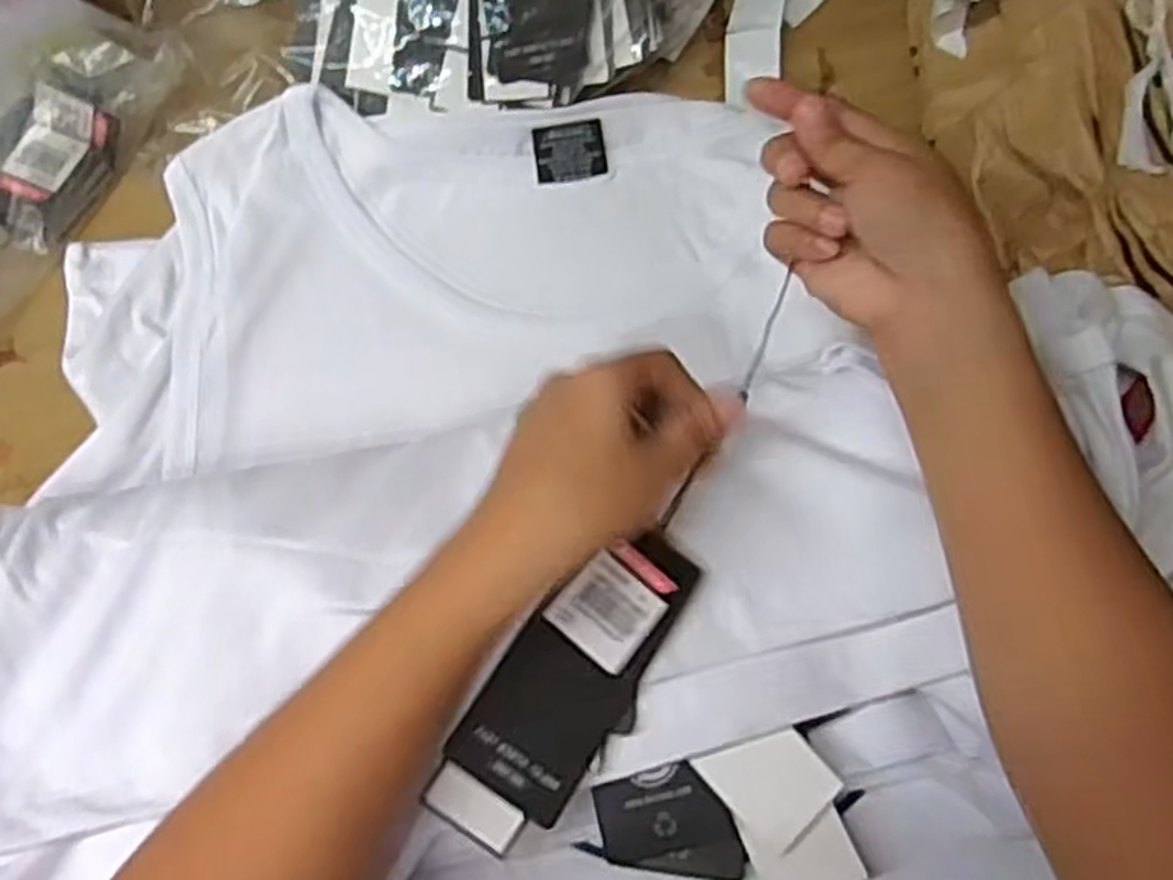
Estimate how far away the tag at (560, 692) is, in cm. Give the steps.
Opposite edges: (665, 534), (464, 836)
True size: about 13.5 cm
Apparent size = sqrt((665 - 464)^2 + (836 - 534)^2) = 363 px
Focal length: about 970 px
Depth = focal length * true size / apparent size = 970 * 13.5 / 363 = 36.1 cm
